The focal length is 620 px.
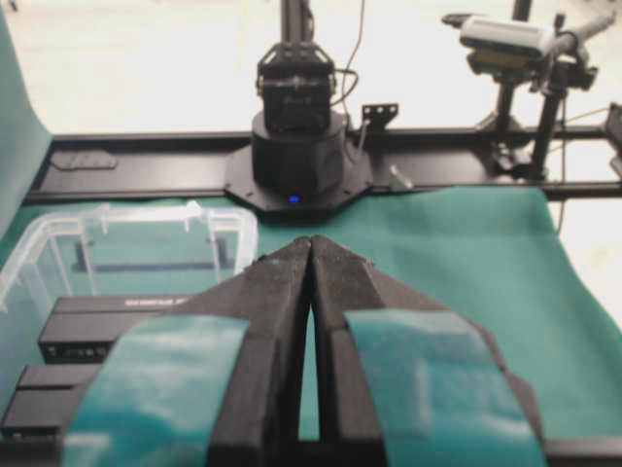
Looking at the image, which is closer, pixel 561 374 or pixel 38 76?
pixel 561 374

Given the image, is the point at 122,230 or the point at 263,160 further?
the point at 263,160

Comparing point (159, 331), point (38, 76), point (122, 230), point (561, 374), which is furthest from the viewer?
point (38, 76)

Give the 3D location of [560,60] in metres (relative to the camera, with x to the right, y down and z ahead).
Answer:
(0.288, -0.186, 0.684)

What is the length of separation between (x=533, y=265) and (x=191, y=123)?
1.308 m

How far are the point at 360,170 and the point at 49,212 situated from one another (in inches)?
14.70

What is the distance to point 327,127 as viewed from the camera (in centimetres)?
69.4

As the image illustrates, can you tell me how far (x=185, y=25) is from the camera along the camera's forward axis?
95.07 inches

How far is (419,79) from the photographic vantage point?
207.5 centimetres

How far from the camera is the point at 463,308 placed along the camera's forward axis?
5.66 inches

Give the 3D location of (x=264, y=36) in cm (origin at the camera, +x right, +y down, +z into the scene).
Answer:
(-13.5, -72.1, 232.0)

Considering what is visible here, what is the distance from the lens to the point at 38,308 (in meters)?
0.108

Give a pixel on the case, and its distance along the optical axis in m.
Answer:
(39, 244), 0.480 m

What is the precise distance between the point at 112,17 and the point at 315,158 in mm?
2117

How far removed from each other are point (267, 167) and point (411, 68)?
157.8 cm

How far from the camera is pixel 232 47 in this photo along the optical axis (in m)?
2.238

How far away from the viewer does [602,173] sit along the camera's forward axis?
0.748 meters

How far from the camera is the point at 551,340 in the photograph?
0.314ft
